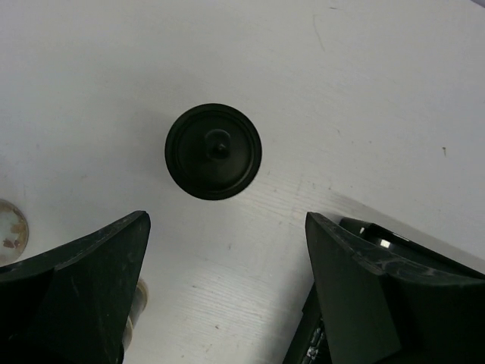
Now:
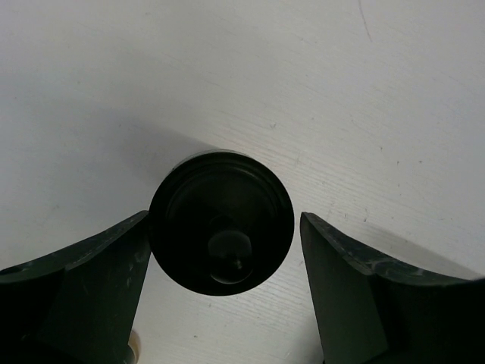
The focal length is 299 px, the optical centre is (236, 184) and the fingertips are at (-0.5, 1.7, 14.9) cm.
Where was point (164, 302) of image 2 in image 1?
[168, 258]
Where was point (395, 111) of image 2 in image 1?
[348, 104]
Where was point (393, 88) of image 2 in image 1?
[345, 86]
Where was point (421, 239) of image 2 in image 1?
[376, 204]
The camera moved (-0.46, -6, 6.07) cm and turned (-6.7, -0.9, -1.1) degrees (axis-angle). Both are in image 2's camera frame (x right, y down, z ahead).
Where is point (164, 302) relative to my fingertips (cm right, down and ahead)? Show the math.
In image 1: (168, 258)
Lens distortion: small
Corrected for the turn = (168, 258) rotated by (6.7, 0.9, 1.1) degrees = (173, 220)
Parallax in y = 220 − 302 = -82 px
Pixels from centre = 220 − 184 = 36 px
Depth = (focal length × move down − pixels from centre × move ahead) ÷ parallax = (299 × (-6) − 36 × 6.07) ÷ (-82) = (-1794 − 218.52) ÷ (-82) = -2012.52 ÷ (-82) = 24.5 cm
Right of the camera ≈ -6.0 cm
Down from the camera ≈ 9.8 cm
Offset = (right, down, depth) − fingertips = (-6.0, 9.8, 24.5) − (-0.5, 1.7, 14.9) = (-5.5, 8.1, 9.6) cm
Is that point where the fingertips would close? no
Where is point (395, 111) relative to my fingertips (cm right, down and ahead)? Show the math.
In image 1: (348, 104)
Lens distortion: small
Corrected for the turn = (348, 104) rotated by (6.7, 0.9, 1.1) degrees = (360, 67)
Parallax in y = 67 − 111 = -44 px
Pixels from centre = 67 − 184 = -117 px
Depth = (focal length × move down − pixels from centre × move ahead) ÷ parallax = (299 × (-6) − (-117) × 6.07) ÷ (-44) = (-1794 − (-710.19)) ÷ (-44) = -1083.81 ÷ (-44) = 24.6 cm
Right of the camera ≈ 13.3 cm
Down from the camera ≈ -6.1 cm
Offset = (right, down, depth) − fingertips = (13.3, -6.1, 24.6) − (-0.5, 1.7, 14.9) = (13.8, -7.8, 9.7) cm
Is that point where the fingertips would close? no
